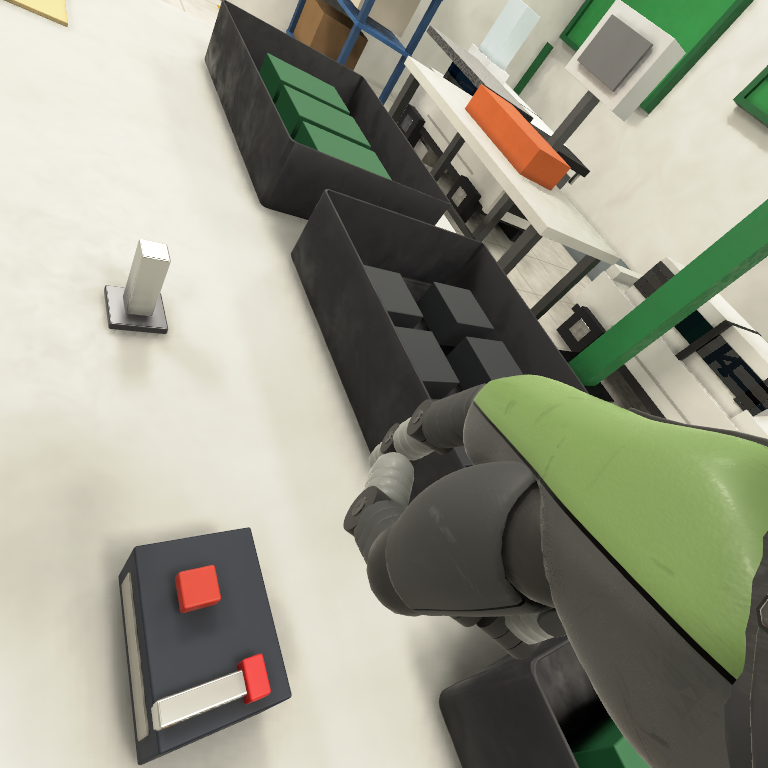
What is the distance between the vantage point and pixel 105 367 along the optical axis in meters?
0.491

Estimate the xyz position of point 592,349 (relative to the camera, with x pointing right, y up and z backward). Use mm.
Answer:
(1353, 224, -3122)

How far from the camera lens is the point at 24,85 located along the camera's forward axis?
69.6 cm

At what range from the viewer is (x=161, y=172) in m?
0.746

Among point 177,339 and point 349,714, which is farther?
point 177,339

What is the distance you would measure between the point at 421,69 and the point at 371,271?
2.698 m

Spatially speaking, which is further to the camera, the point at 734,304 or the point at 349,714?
the point at 734,304

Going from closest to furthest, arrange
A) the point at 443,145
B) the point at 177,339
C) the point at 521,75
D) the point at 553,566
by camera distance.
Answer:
the point at 553,566 → the point at 177,339 → the point at 443,145 → the point at 521,75

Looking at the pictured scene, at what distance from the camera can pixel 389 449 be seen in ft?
0.650

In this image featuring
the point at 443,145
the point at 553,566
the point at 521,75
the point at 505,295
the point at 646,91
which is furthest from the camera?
the point at 521,75

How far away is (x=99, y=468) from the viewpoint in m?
0.427

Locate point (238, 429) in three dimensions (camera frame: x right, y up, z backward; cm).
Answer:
(-16.1, -5.0, -53.2)

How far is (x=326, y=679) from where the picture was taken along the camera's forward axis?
0.422m

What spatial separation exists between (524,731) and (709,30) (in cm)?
599.1

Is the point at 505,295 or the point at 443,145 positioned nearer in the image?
the point at 505,295

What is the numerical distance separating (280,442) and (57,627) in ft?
0.855

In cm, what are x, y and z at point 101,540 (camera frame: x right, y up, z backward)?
(-23.1, -12.8, -39.4)

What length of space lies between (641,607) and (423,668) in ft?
1.618

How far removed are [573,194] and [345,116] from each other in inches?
202.05

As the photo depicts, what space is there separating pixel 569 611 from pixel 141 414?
49.1cm

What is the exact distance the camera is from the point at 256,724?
37.4 centimetres

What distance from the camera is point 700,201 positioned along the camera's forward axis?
447.4 cm

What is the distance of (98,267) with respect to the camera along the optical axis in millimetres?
565
